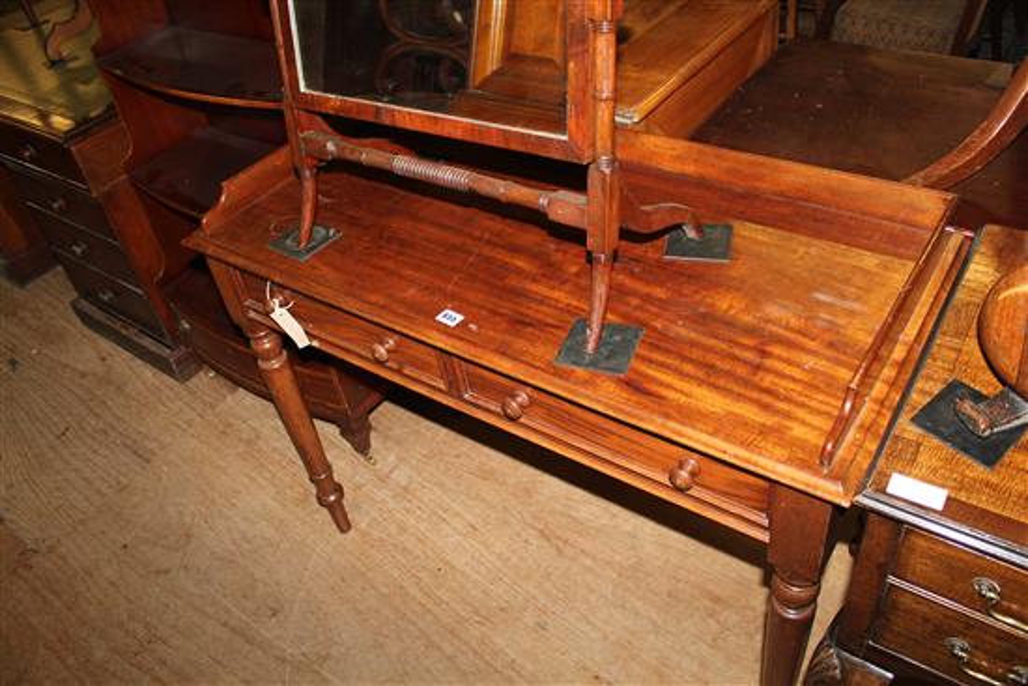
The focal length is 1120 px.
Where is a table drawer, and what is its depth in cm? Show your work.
Position in the image: (615, 445)
Endpoints: (455, 367), (765, 505)
Size in the image = √((765 − 455)² + (505 − 367)²) = 339 px
Actual size ≈ 44.3 cm
Distance from the camera = focal length × actual size ÷ size in the image = 1120 × 44.3 ÷ 339 = 146.4 cm
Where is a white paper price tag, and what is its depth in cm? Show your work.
Position in the image: (916, 490)
Endpoints: (888, 483), (944, 501)
Size in the image = √((944 − 888)² + (501 − 483)²) = 59 px
Actual size ≈ 6.6 cm
Distance from the camera = focal length × actual size ÷ size in the image = 1120 × 6.6 ÷ 59 = 125.3 cm
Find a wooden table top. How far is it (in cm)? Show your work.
Position in the image: (698, 318)
Endpoints: (210, 217), (894, 385)
Size in the image = √((894 − 210)² + (385 − 217)²) = 704 px
Actual size ≈ 93.8 cm
Distance from the camera = focal length × actual size ÷ size in the image = 1120 × 93.8 ÷ 704 = 149.2 cm
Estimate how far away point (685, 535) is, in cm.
218.4
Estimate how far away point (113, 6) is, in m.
2.20
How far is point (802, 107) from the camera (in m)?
2.02
